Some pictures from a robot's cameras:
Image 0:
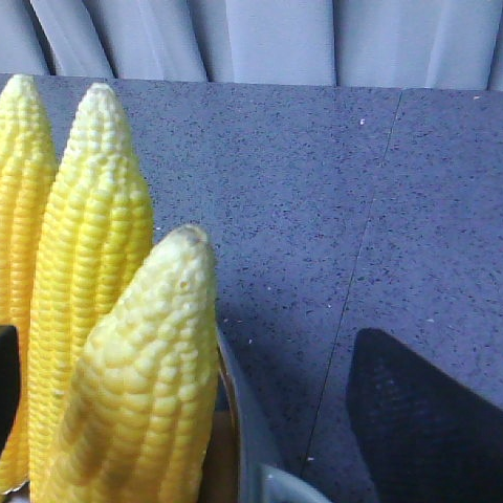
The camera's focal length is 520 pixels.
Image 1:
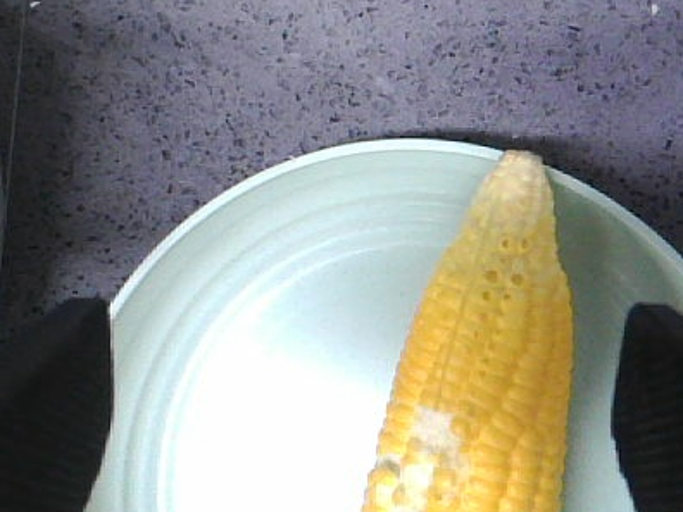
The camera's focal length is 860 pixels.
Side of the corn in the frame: right.
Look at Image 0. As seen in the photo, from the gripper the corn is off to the left.
